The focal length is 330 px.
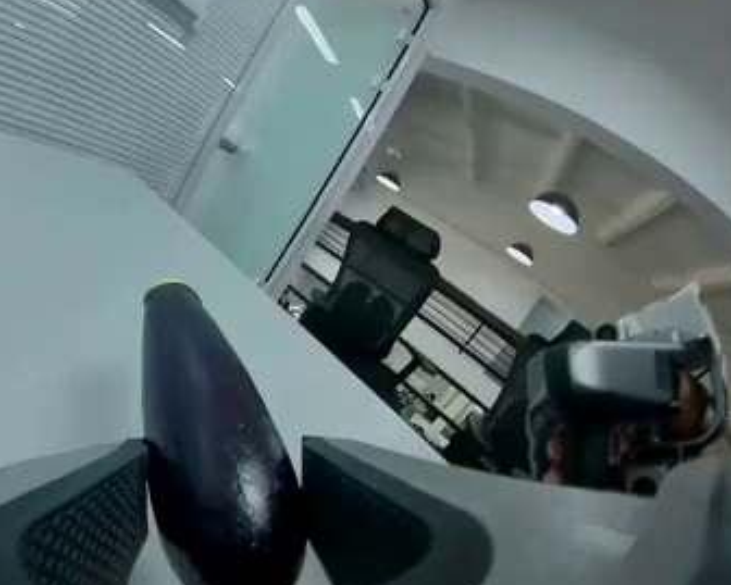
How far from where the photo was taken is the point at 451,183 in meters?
6.37

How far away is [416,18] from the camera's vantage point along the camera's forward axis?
179.2cm

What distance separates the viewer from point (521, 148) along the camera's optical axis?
5.41 metres

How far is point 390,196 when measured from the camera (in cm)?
651.4

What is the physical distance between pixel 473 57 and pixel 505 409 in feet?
6.41

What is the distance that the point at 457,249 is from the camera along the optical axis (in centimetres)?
650.0

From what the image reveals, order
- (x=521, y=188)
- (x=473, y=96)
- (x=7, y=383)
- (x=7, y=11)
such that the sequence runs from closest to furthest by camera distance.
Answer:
1. (x=7, y=383)
2. (x=7, y=11)
3. (x=473, y=96)
4. (x=521, y=188)

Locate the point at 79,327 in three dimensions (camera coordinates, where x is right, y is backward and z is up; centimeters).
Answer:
(-23.1, -20.1, -3.3)

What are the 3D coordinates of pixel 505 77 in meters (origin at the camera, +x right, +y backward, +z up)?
(0.921, -1.845, 1.238)

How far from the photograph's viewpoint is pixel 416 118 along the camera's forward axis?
5.72 meters

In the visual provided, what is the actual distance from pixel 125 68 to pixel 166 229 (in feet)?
1.88

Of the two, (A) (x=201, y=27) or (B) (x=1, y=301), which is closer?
(B) (x=1, y=301)

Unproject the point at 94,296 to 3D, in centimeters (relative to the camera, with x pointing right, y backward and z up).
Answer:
(-25.7, -24.4, -0.6)

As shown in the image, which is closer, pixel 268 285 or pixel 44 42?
pixel 44 42

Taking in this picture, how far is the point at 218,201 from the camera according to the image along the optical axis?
2.13 m

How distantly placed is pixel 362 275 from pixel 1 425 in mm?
1702

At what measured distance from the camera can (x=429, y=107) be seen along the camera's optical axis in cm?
541.9

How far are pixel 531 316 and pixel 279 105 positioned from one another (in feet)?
19.38

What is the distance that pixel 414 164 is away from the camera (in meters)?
6.42

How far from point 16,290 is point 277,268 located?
190.1 cm

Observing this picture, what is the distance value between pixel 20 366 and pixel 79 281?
14.3cm

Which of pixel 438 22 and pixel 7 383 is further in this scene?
pixel 438 22

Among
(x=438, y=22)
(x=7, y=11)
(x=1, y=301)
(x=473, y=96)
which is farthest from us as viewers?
(x=473, y=96)
